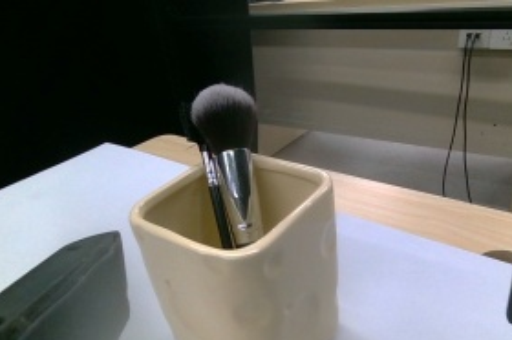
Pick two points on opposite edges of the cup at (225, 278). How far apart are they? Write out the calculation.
Actual size: about 9.7 cm
Edges: (150, 278), (337, 278)
Size in pixels = 337 - 150 = 187 px
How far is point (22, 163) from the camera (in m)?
0.819
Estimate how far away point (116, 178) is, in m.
0.484
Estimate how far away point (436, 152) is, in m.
1.423
